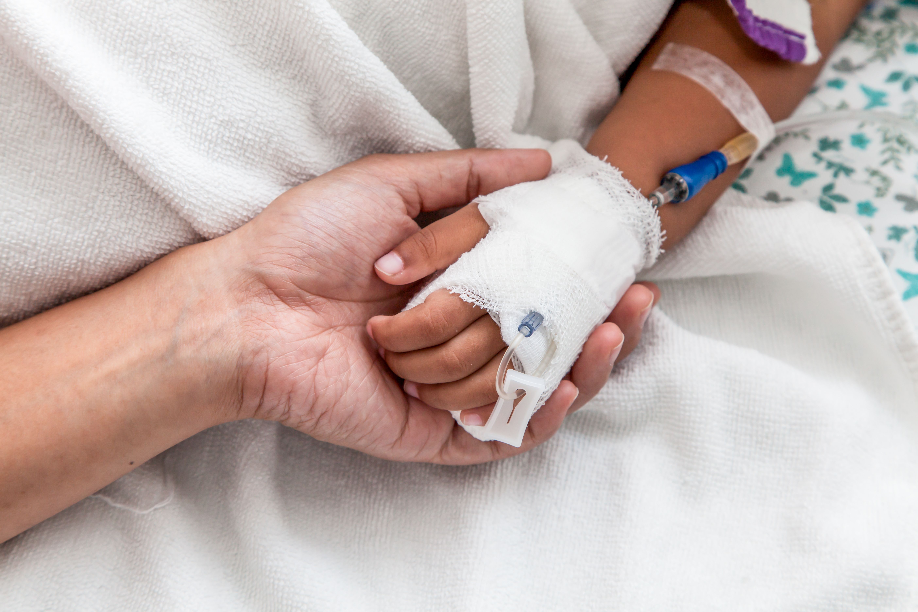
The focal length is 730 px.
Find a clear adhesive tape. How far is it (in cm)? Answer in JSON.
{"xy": [720, 87], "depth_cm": 29.1}
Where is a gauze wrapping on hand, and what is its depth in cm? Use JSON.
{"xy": [554, 259], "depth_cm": 24.0}
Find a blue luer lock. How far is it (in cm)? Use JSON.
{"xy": [700, 173], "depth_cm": 27.0}
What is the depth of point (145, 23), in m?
0.237
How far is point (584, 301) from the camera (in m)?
0.245
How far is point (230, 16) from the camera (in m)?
0.245
